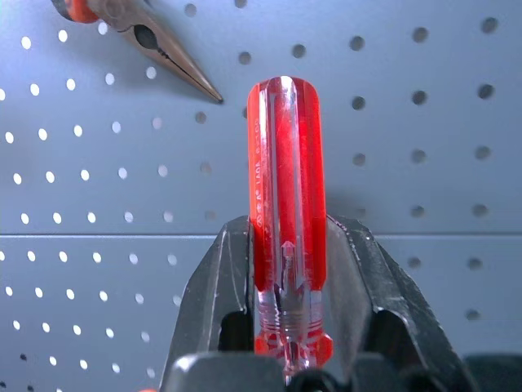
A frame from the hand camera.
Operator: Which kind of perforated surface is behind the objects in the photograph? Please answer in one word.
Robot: Pegboard
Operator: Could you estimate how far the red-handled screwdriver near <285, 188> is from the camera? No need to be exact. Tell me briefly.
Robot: Roughly 0.09 m from the viewpoint.
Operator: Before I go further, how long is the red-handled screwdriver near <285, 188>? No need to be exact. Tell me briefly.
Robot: Around 0.09 m long.
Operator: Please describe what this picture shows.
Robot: The picture shows a red and clear tool handle upright between dark gripper parts, in front of a grey perforated panel with the metal jaws of another hand tool at the upper left.
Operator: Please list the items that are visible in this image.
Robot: A screwdriver with a red and clear handle, a pair of pliers, a grey pegboard and dark gripper parts are visible.
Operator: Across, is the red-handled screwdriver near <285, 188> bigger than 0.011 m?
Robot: yes
